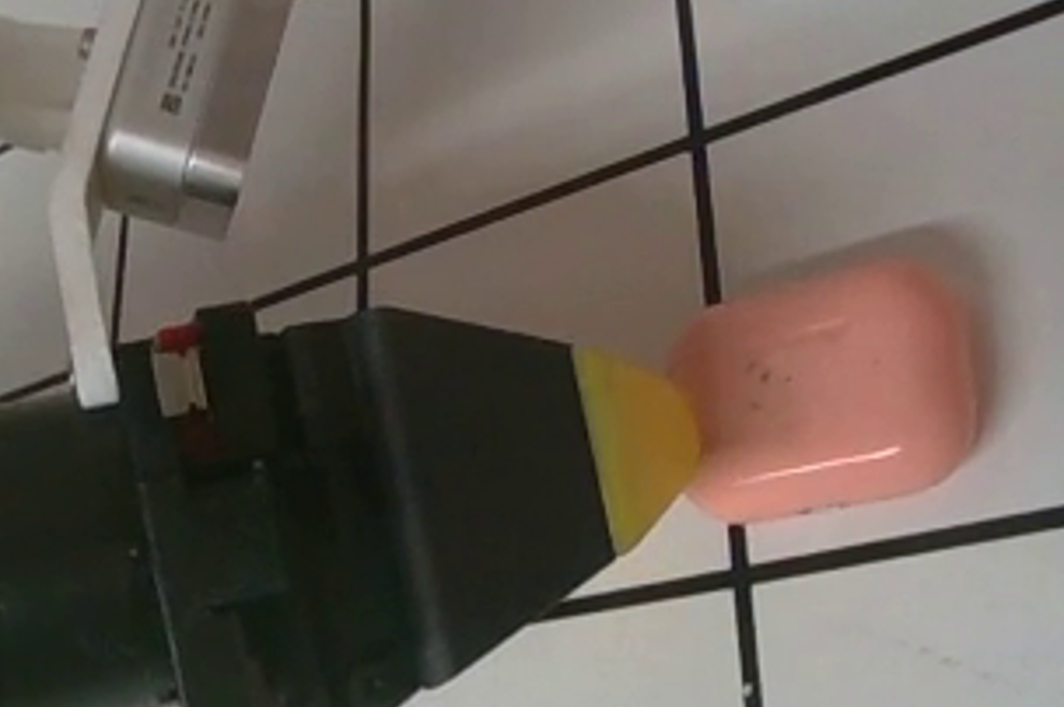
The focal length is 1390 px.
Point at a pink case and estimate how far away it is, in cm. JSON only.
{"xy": [834, 383], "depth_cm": 25.3}
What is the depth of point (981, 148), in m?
0.271
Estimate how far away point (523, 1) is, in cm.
35.9
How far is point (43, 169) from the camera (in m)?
0.473
